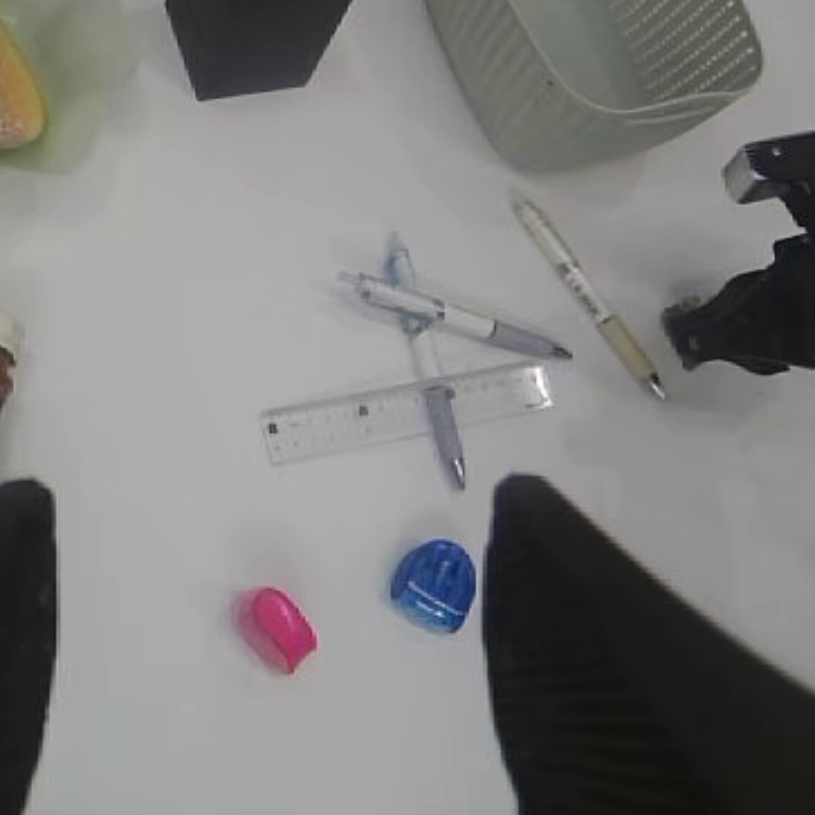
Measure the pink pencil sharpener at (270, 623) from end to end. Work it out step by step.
Physical span ≈ 3.7 cm
Edge pixels: (243, 596), (303, 656)
Span in the image = √((303 - 243)² + (656 - 596)²) = 85 px
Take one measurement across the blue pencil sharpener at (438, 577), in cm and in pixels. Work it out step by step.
Physical span ≈ 4.3 cm
Edge pixels: (417, 622), (456, 543)
Span in the image = √((456 - 417)² + (622 - 543)²) = 88 px
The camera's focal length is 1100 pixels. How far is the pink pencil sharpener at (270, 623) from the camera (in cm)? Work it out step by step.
Depth = focal length × physical span / span in the image = 1100 × 3.7 / 85 = 47.9 cm
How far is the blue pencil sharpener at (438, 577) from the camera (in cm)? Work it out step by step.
Depth = focal length × physical span / span in the image = 1100 × 4.3 / 88 = 53.8 cm
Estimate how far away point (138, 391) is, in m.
0.56
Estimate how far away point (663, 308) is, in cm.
66.9
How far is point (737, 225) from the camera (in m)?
0.71
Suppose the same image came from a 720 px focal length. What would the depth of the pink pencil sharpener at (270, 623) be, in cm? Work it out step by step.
Depth = focal length × physical span / span in the image = 720 × 3.7 / 85 = 31.3 cm
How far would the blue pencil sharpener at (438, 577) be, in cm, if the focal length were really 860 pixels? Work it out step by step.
Depth = focal length × physical span / span in the image = 860 × 4.3 / 88 = 42.0 cm
